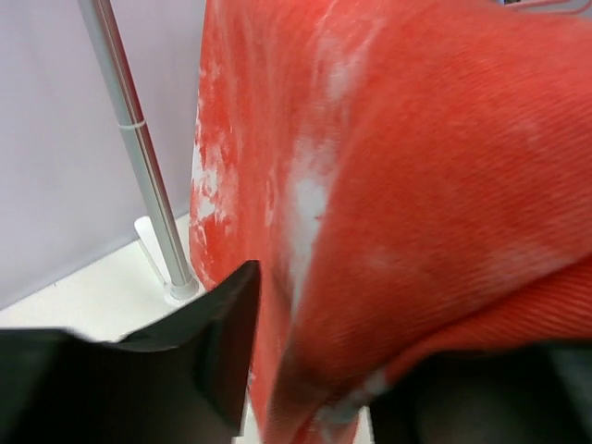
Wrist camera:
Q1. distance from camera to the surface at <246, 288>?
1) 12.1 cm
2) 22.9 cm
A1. 1) 12.1 cm

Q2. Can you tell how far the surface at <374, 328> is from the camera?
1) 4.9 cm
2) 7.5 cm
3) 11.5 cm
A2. 2) 7.5 cm

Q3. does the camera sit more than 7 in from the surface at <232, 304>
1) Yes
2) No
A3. 2) No

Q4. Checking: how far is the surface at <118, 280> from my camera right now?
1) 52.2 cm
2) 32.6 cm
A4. 1) 52.2 cm

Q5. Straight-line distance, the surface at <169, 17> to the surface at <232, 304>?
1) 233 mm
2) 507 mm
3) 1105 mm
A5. 2) 507 mm

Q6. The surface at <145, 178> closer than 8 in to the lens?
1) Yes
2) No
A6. 2) No

